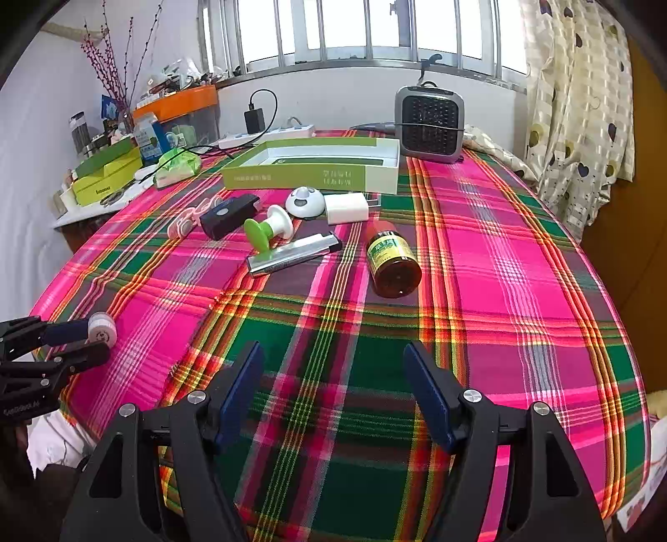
Suppose one were moved onto the camera's line of sight to the other, both keeping their distances. Which of the brown jar or the grey heater would do the blocking?
(A) the grey heater (B) the brown jar
Answer: (B)
If a horizontal line swept down the image from its top edge, which would it touch first, the green-and-white spool or the grey heater?
(A) the green-and-white spool (B) the grey heater
Answer: (B)
If the image is read out row by row starting from the top, is the grey heater reached before the brown jar?
(A) yes (B) no
Answer: (A)
If a sideways scanning beam hits the grey heater after the silver lighter, is it travelling toward the left or right?
(A) right (B) left
Answer: (A)
If the silver lighter slid steadily leftward across the picture while the grey heater stayed put, would their side-to-side gap shrink at first?
(A) yes (B) no
Answer: (B)
Imagine arms parked at each side of the frame. Which arm, right or left, would need to stretch less to reach the black box seen at column 227, row 216?
(A) left (B) right
Answer: (A)
